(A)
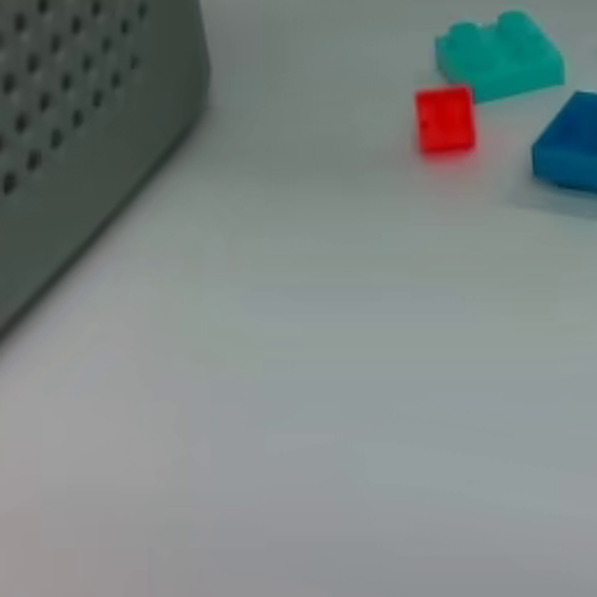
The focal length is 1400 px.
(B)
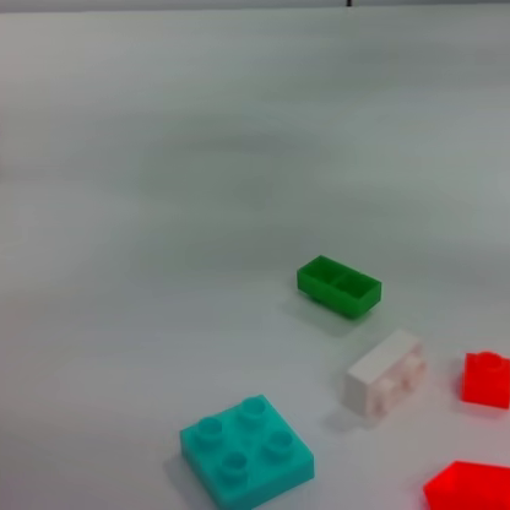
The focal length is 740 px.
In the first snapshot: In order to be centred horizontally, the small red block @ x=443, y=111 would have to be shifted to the left.
